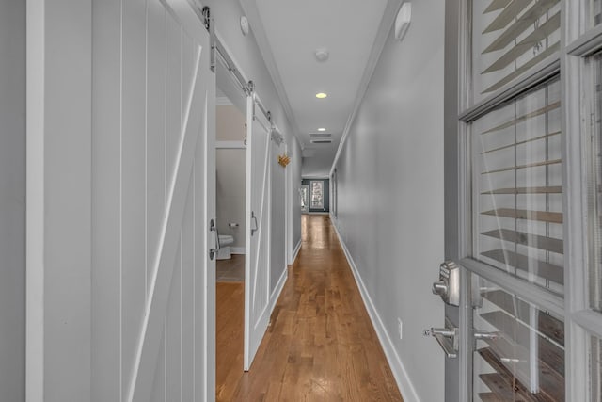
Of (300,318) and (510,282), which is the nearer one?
(510,282)

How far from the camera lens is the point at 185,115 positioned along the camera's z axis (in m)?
1.13

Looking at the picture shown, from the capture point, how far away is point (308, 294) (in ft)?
11.8

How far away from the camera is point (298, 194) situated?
6523mm

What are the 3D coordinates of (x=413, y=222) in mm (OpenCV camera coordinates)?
(651, 125, 1638)

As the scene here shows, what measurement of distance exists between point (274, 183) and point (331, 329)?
160 centimetres

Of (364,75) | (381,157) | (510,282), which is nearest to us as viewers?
(510,282)

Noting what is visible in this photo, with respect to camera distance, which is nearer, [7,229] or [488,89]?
[7,229]

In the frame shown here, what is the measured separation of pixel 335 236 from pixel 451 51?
8.20 metres

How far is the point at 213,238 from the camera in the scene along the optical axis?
1455 mm

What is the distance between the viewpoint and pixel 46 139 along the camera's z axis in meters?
0.54

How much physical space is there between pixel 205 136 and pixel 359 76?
8.52 feet

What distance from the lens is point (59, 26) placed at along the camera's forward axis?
557mm

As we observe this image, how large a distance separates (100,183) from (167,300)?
50cm

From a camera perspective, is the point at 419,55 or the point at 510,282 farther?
the point at 419,55

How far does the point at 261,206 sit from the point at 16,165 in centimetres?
196

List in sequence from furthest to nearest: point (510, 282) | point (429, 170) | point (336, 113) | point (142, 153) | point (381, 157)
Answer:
point (336, 113) > point (381, 157) > point (429, 170) > point (142, 153) > point (510, 282)

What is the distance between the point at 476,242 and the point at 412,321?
3.90 ft

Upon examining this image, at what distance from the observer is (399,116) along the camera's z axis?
6.36 ft

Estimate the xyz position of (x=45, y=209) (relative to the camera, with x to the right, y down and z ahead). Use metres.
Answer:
(-0.49, 0.02, 0.54)

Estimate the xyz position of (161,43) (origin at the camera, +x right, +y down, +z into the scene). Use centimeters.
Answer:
(-46, -52, 94)

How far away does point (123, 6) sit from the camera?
763mm

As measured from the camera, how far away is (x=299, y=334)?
253 centimetres
